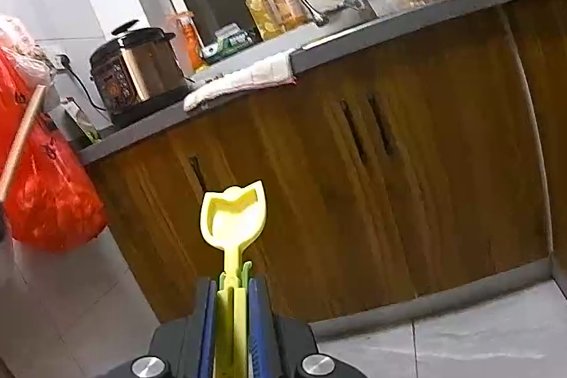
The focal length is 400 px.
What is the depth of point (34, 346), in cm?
81.5
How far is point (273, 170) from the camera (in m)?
0.96
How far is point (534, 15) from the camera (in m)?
0.51
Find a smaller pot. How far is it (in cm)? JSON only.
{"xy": [137, 76], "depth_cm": 109.4}
